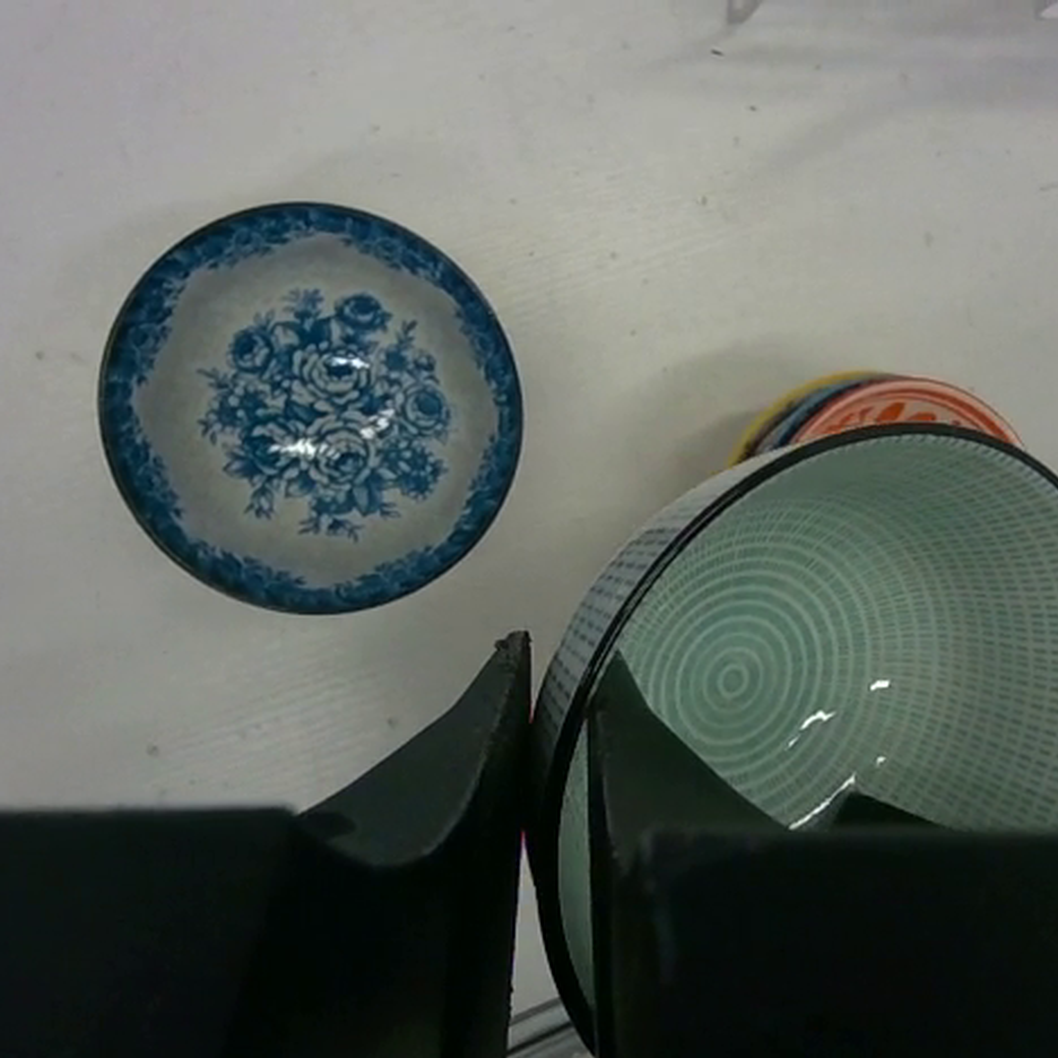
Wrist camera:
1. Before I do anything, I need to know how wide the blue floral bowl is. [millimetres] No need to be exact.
117
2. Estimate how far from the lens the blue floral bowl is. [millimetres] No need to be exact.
298
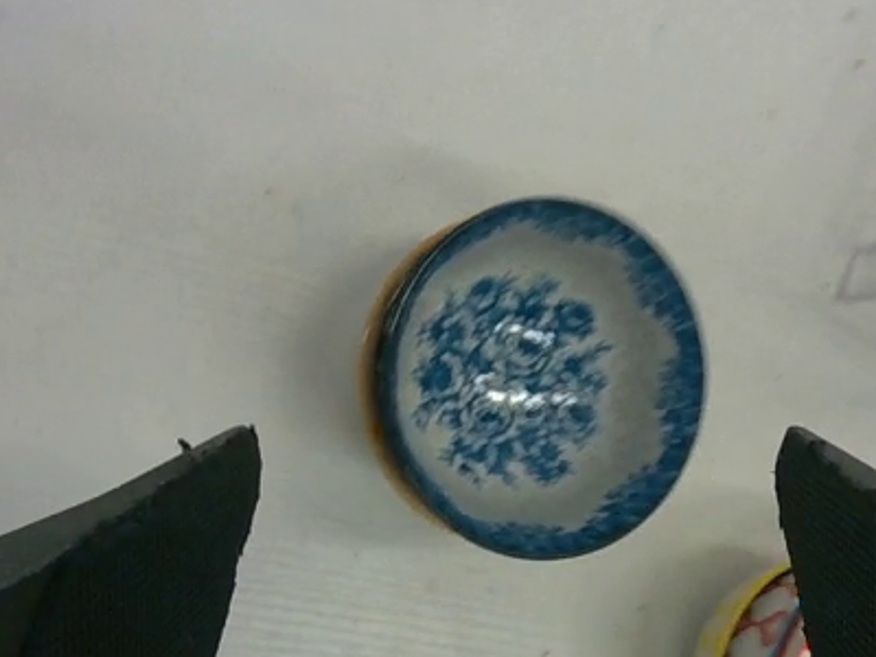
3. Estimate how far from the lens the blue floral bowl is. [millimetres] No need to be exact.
328
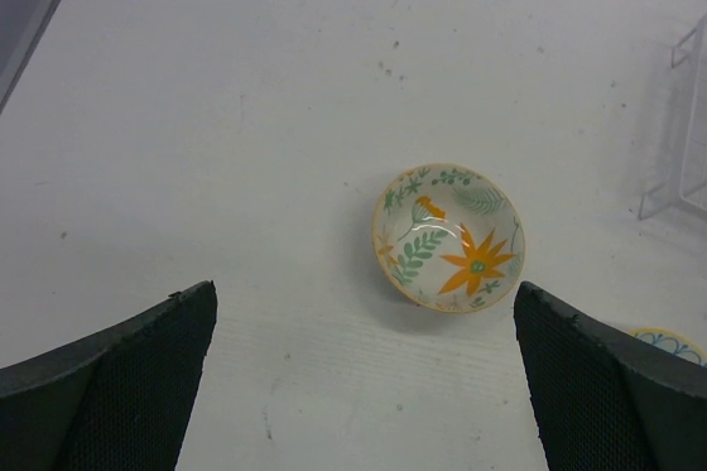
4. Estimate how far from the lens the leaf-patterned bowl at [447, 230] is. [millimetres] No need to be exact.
426
